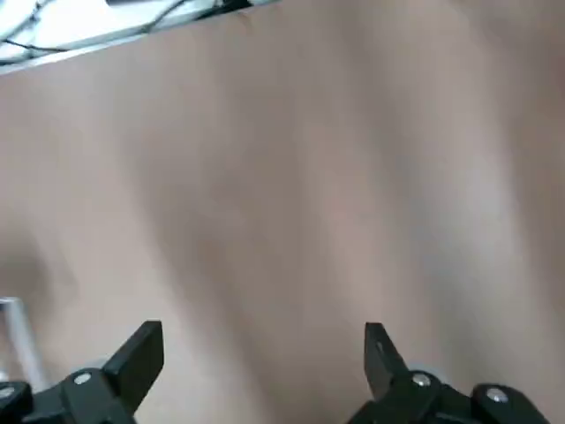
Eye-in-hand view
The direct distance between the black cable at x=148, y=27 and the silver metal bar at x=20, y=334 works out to 37.7 cm.
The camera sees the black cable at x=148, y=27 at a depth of 40.5 cm.
